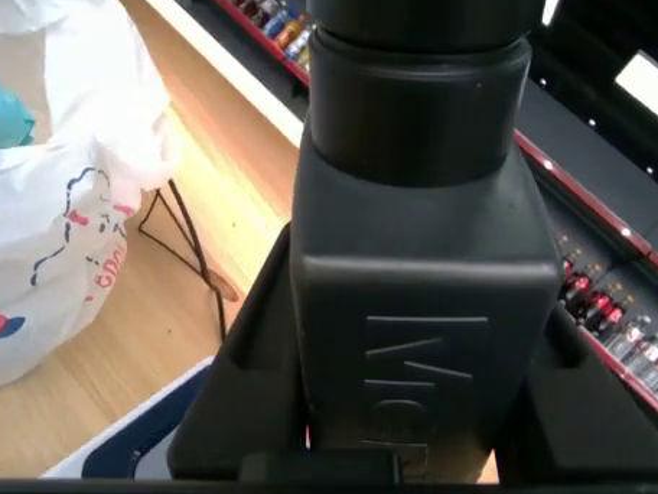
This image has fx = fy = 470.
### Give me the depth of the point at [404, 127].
Around 62 millimeters.

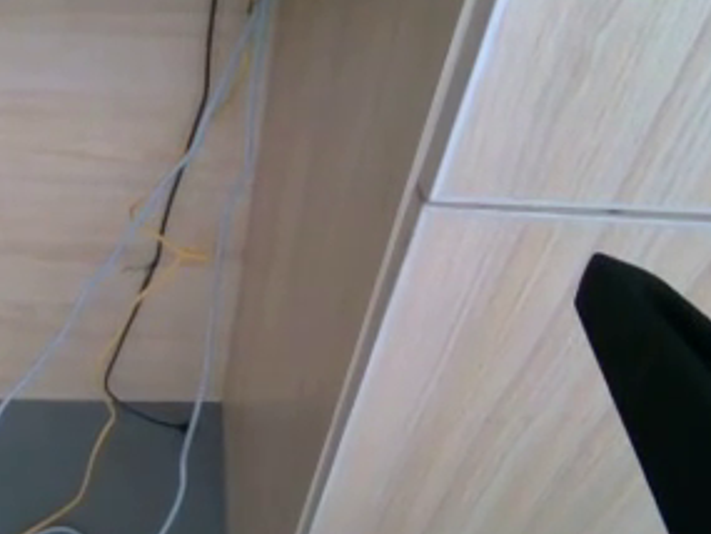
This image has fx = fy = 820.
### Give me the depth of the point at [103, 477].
Around 1071 millimeters.

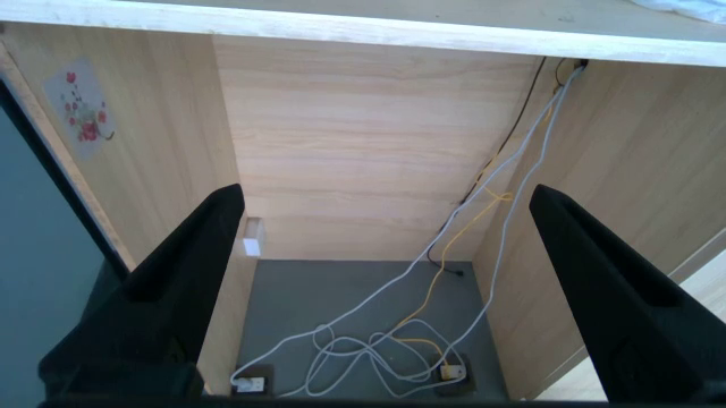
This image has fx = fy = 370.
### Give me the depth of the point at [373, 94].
Around 797 millimeters.

